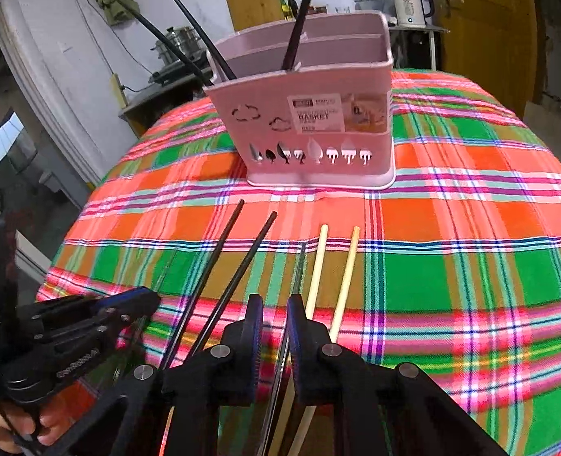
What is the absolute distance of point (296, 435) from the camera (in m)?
0.10

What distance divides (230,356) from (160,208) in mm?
241

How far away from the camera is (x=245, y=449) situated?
10.3 centimetres

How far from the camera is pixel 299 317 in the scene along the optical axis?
0.10m

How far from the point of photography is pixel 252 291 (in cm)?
17.2

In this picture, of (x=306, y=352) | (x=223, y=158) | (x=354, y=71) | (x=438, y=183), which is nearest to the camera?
(x=306, y=352)

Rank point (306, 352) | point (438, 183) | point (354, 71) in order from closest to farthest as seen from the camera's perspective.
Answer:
point (306, 352) → point (354, 71) → point (438, 183)

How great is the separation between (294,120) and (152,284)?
0.608ft

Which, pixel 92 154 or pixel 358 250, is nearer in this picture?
pixel 358 250

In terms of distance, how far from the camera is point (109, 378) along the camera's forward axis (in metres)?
0.15

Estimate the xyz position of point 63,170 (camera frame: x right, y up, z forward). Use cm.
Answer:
(-166.8, 47.6, 135.5)

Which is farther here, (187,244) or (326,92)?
(187,244)

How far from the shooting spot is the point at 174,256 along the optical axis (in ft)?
0.71

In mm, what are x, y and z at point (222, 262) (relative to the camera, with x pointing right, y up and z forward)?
(-47, -27, 196)

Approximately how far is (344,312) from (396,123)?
0.23 meters

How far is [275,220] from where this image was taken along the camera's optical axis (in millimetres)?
210

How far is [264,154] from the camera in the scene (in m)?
0.22

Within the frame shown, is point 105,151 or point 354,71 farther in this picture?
point 105,151

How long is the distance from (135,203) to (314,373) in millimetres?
314

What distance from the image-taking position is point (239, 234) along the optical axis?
20.9cm

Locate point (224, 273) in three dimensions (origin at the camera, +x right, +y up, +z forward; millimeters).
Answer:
(-43, -35, 189)

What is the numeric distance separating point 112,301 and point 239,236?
0.394 ft

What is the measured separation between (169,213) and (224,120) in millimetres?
121
